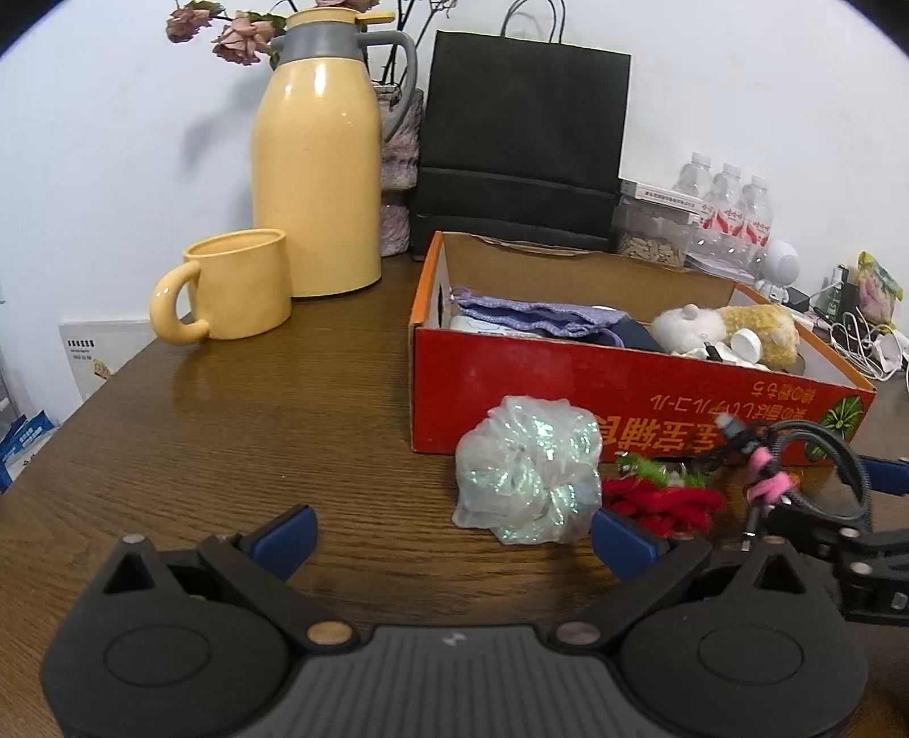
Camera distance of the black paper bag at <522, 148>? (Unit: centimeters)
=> Maybe 44.9 cm.
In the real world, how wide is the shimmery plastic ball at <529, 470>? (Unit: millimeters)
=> I'd estimate 57 mm.
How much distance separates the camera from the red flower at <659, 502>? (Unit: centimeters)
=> About 15.1 cm.
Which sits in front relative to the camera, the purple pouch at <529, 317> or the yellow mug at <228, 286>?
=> It looks like the purple pouch is nearer.
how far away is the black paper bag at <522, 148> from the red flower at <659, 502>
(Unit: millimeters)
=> Just about 469 mm.
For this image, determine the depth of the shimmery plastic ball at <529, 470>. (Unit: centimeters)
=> Depth: 15.1 cm.
